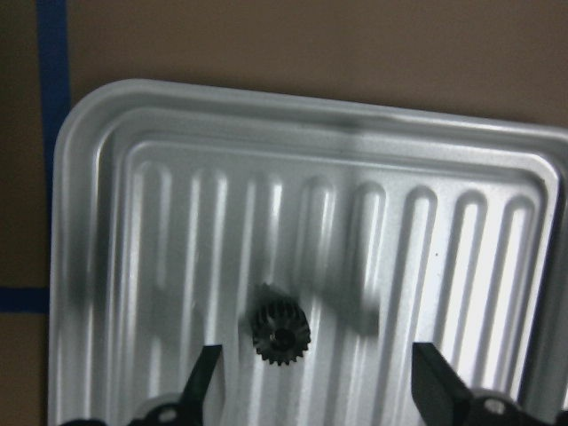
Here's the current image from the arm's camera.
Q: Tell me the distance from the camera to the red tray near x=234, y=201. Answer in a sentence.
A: I can't tell, because I don't see any red tray.
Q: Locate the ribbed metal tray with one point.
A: x=133, y=221
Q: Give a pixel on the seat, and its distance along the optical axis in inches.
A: I can't tell, because I don't see any seat.
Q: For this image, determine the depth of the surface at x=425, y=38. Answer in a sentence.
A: That's 5.9 in.
